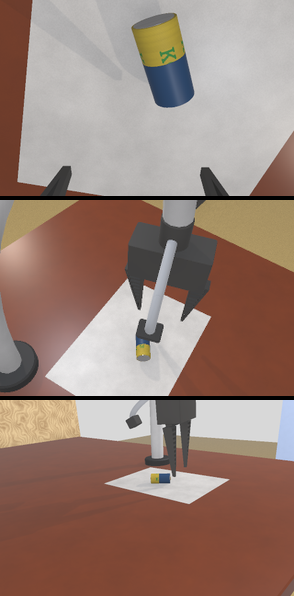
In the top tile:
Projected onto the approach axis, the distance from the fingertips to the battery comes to 13 mm.
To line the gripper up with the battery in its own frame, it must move 65 mm up.
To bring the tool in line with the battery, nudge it right.
